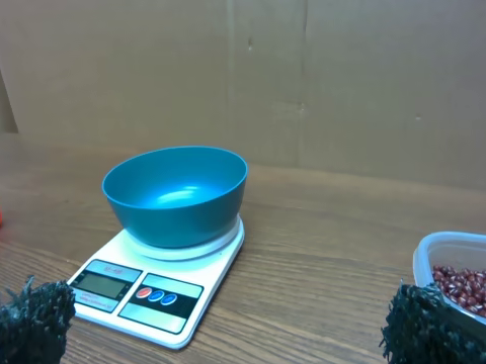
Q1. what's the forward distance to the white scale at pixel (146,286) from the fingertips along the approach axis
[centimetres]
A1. The forward distance from the fingertips along the gripper's axis to the white scale at pixel (146,286) is 18.6 cm.

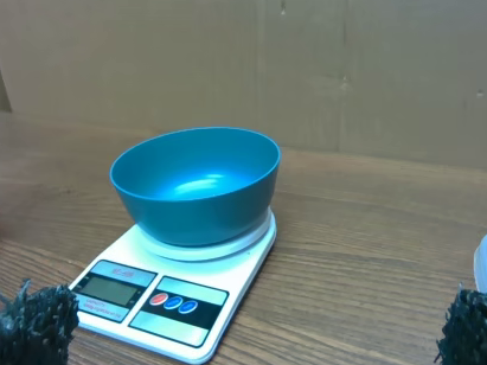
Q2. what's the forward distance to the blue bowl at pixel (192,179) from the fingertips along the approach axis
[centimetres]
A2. The forward distance from the fingertips along the gripper's axis to the blue bowl at pixel (192,179) is 34.3 cm.

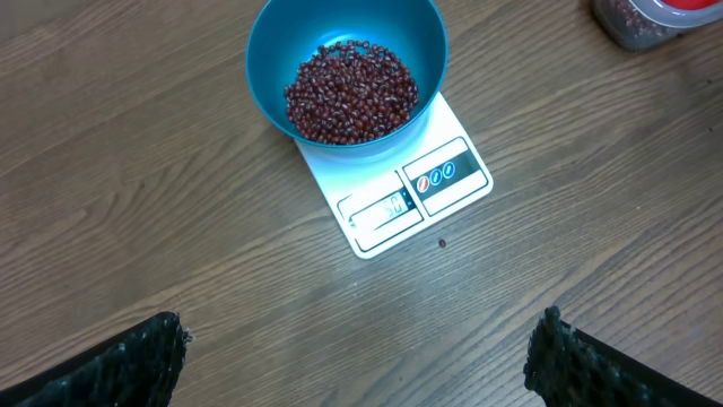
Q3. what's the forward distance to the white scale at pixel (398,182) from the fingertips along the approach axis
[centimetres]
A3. The forward distance from the fingertips along the gripper's axis to the white scale at pixel (398,182) is 26.1 cm.

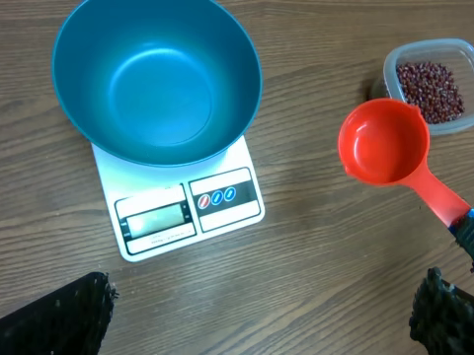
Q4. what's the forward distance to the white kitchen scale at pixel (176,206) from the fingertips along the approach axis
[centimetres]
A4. The forward distance from the fingertips along the gripper's axis to the white kitchen scale at pixel (176,206) is 21.0 cm.

